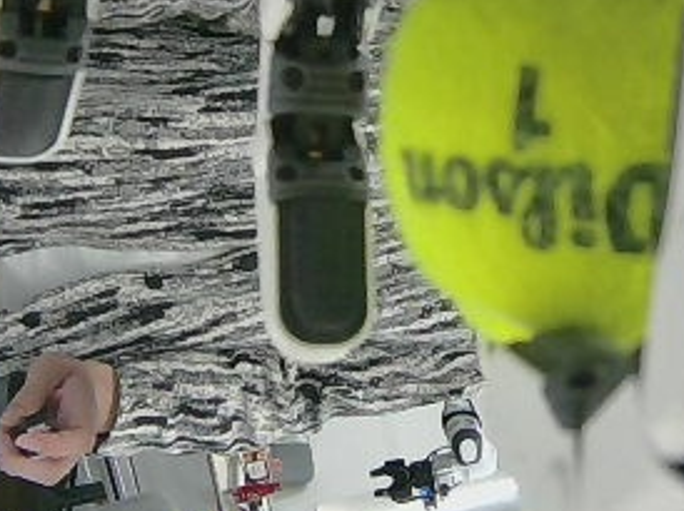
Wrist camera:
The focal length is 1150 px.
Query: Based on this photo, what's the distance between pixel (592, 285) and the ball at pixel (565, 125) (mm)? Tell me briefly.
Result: The straight-line distance between pixel (592, 285) and the ball at pixel (565, 125) is 15 millimeters.
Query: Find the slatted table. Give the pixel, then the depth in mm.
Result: No slatted table in view, so I can't say.
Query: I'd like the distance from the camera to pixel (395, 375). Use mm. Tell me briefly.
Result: In camera coordinates, pixel (395, 375) has a depth of 977 millimeters.
